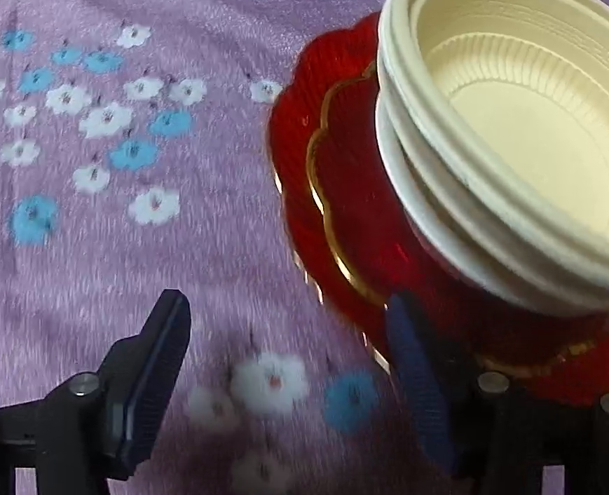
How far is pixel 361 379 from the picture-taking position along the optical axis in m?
0.152

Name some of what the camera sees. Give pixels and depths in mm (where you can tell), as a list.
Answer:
- stacked cream bowls (558, 141): 154 mm
- purple floral tablecloth (46, 134): 174 mm
- red plates (326, 191)

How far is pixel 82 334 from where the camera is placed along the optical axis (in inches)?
5.48

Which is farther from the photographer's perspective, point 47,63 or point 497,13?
point 47,63

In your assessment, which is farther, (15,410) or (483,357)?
(483,357)

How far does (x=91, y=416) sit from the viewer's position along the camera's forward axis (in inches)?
2.84

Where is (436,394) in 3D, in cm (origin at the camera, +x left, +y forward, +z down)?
(-2.7, 8.1, 3.0)

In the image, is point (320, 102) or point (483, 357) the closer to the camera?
point (483, 357)

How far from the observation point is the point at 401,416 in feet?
0.484

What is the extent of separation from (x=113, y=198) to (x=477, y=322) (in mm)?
149

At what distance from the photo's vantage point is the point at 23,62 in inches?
7.54

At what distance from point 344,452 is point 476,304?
68 mm

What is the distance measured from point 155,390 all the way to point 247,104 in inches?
6.03

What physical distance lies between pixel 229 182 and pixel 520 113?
129mm

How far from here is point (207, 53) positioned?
214 mm

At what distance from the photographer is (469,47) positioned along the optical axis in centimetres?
15.5

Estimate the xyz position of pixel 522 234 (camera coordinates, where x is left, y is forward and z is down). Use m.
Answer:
(-0.048, 0.086, -0.002)

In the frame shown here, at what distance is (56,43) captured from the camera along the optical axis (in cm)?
20.2
